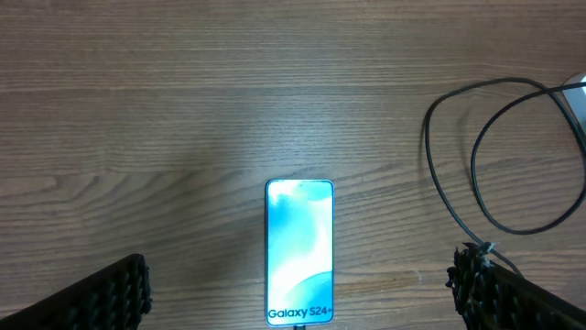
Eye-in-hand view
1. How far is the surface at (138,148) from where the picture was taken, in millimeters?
313mm
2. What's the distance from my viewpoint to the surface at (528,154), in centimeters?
38.7cm
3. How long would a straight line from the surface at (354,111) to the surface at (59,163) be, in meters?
0.322m
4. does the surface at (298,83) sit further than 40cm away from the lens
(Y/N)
N
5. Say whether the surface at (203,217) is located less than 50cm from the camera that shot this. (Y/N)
Y
